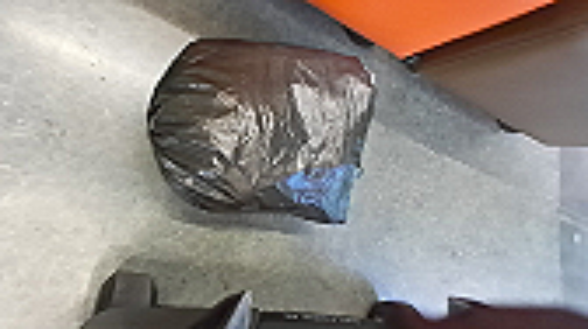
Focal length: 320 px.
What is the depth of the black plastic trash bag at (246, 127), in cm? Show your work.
Actual size: about 31.8 cm
Opposite edges: (148, 117), (363, 139)
Size in the image = sqrt((363 - 148)^2 + (139 - 117)^2) = 216 px
Depth = focal length * actual size / size in the image = 320 * 31.8 / 216 = 47.1 cm
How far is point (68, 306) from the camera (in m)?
0.510
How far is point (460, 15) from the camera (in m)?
0.526
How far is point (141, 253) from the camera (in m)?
0.550
